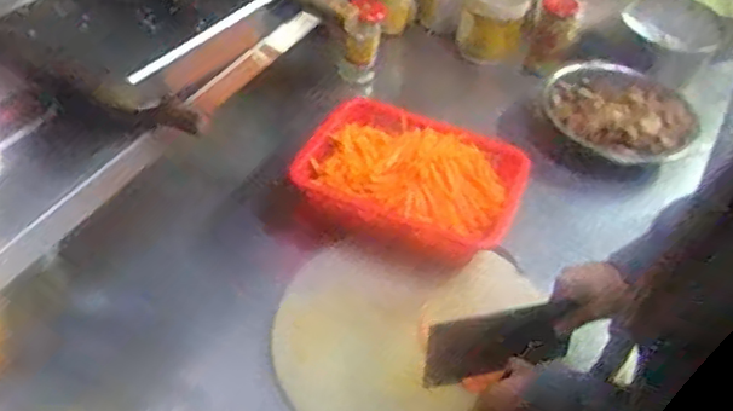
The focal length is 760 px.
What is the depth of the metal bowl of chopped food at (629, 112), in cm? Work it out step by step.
Endpoints: (548, 78), (689, 148)
Physical span ≈ 26.8 cm
Span in the image = √((689 - 548)² + (148 - 78)²) = 157 px
Distance = focal length · physical span / span in the image = 760 · 26.8 / 157 = 129.7 cm
